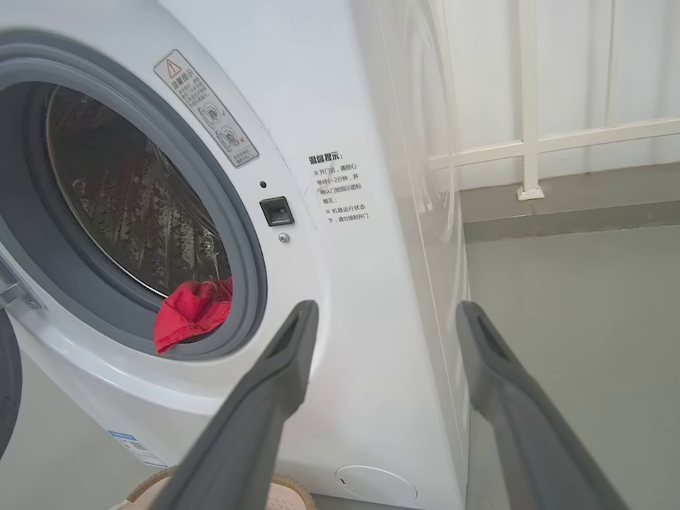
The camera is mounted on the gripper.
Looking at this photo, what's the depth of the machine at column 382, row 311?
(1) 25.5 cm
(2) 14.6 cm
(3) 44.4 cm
1
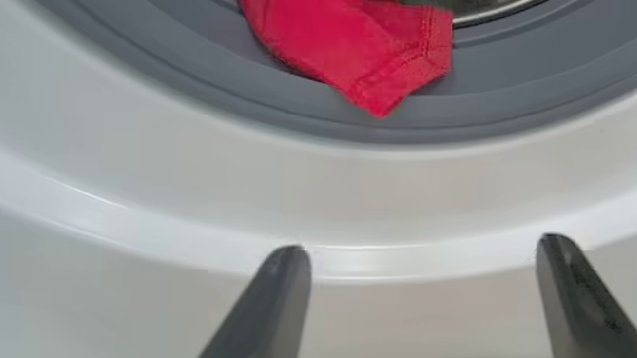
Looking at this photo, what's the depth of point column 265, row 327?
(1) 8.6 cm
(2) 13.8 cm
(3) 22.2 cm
1
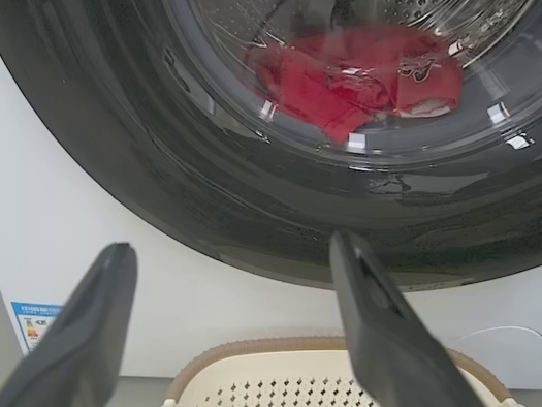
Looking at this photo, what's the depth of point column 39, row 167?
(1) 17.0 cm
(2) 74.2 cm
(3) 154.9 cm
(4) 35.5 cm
4
